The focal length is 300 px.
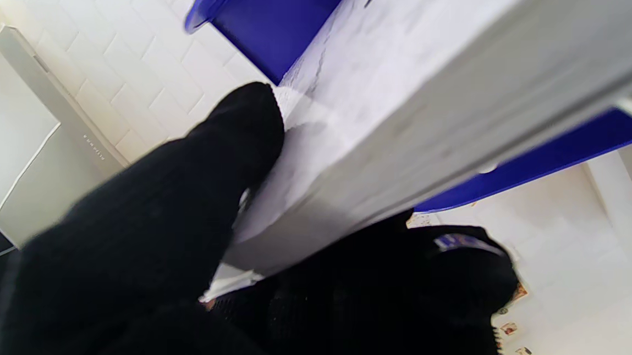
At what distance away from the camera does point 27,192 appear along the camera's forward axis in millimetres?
633

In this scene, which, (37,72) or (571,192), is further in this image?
(37,72)

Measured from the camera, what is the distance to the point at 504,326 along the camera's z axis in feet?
1.819

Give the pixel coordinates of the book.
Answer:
(413, 97)

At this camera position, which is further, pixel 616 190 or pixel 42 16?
pixel 42 16

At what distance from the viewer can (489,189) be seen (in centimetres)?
16.0

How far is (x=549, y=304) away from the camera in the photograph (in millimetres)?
521

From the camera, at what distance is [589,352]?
0.525 m

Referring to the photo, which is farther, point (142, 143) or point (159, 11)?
point (142, 143)

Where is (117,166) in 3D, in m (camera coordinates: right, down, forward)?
(-0.378, -0.021, 0.570)

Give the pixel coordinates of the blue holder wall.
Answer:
(545, 151)

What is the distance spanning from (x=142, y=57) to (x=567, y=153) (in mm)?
585

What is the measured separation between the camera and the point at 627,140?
126mm

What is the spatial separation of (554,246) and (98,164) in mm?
836

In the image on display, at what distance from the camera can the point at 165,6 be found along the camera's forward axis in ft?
1.568

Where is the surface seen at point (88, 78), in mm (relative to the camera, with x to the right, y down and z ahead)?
(-414, -180, 549)

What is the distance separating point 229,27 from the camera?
0.689ft

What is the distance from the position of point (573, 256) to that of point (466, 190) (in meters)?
0.490
